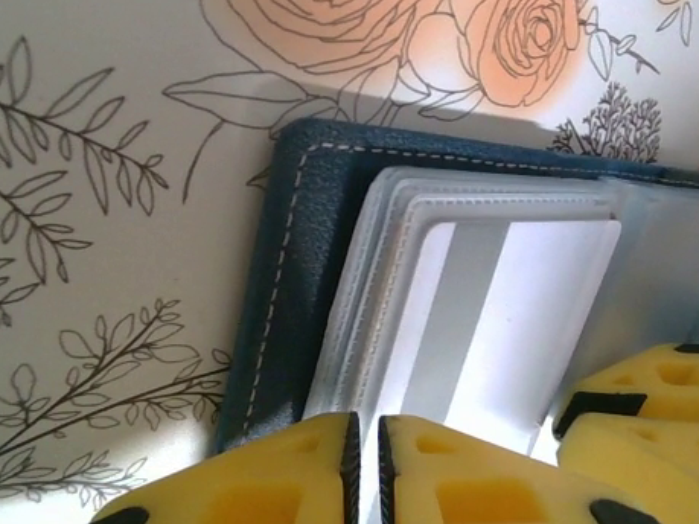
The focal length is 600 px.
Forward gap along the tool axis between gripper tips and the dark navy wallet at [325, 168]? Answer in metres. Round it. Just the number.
0.01
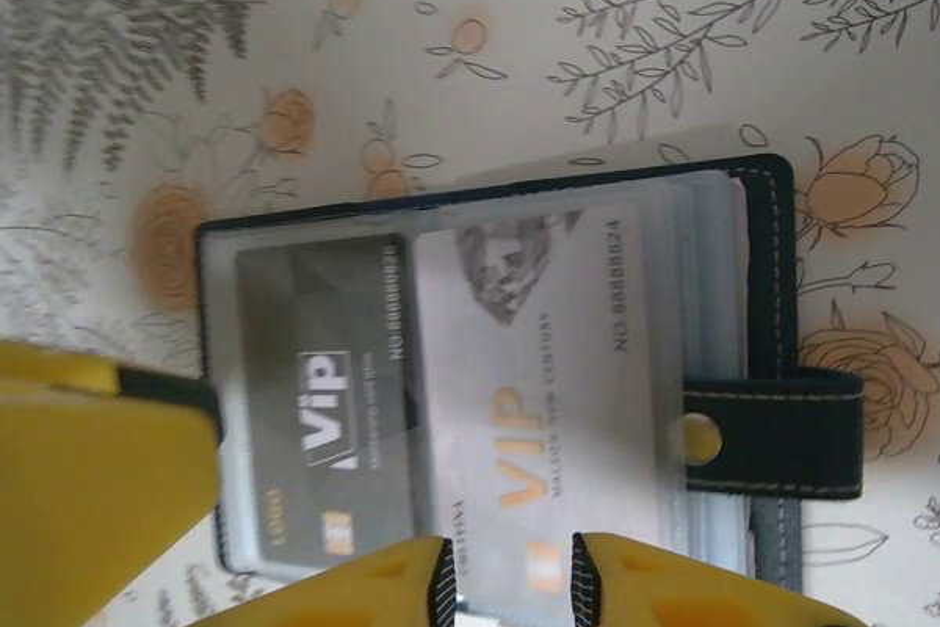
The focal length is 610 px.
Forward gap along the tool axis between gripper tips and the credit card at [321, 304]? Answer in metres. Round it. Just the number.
0.07
